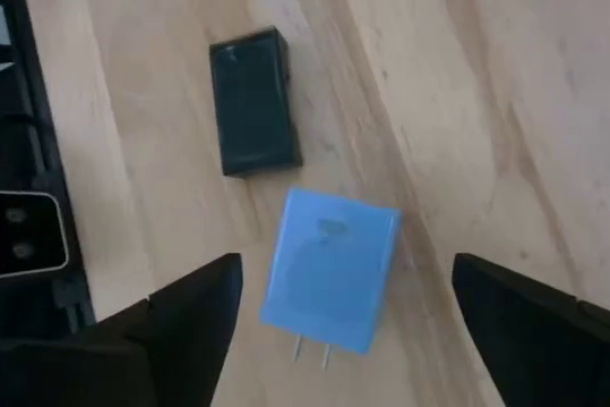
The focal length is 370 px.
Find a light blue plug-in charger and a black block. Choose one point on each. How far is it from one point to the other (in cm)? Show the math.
Light blue plug-in charger: pixel (332, 277), depth ≈ 13.3 cm
Black block: pixel (251, 102), depth ≈ 15.9 cm
Difference in the image plane ≈ 7.8 cm
Depth difference = 15.9 − 13.3 = 2.6 cm
Total distance = √(difference in the image plane² + depth difference²) = √(7.8² + 2.6²) = 8.2 cm
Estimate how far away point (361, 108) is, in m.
0.161
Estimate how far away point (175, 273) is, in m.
0.190
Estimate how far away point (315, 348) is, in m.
0.164
